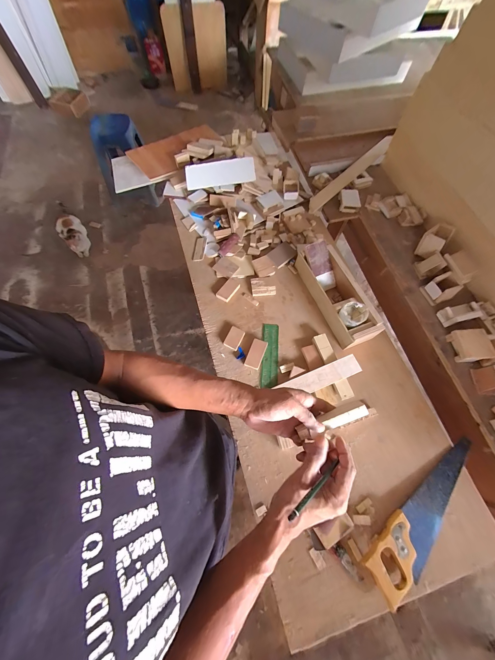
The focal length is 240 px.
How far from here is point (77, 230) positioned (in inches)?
64.09

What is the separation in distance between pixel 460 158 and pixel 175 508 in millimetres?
1229

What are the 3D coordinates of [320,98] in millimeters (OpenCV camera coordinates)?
(345, -1095, 1152)

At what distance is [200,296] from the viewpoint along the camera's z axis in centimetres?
77.0

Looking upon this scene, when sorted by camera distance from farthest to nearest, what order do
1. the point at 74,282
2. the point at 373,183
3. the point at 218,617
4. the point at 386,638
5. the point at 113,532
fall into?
the point at 74,282
the point at 386,638
the point at 373,183
the point at 218,617
the point at 113,532

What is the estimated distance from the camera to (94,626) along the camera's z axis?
159 mm

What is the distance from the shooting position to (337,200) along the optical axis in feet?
2.92

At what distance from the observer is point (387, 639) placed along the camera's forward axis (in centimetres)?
102.3

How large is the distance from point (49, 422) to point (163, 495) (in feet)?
0.50

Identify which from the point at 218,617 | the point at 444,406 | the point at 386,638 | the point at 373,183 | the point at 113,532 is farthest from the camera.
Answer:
the point at 386,638

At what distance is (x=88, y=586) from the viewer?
16.5cm

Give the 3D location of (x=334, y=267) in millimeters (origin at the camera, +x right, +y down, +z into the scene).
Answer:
(268, -192, 751)

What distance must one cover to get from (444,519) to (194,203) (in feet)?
3.82

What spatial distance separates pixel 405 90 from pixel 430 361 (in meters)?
1.36

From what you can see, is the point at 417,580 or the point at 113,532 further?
the point at 417,580

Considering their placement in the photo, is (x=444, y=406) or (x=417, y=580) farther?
(x=444, y=406)

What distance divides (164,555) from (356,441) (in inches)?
21.07

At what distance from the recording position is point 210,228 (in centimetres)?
84.2

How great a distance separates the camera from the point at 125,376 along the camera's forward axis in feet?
1.23

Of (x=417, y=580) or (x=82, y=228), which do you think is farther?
(x=82, y=228)

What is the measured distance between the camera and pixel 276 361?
0.70 meters

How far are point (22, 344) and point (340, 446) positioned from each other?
388 millimetres

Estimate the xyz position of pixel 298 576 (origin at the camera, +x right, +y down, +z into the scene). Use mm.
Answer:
(112, 536, 528)
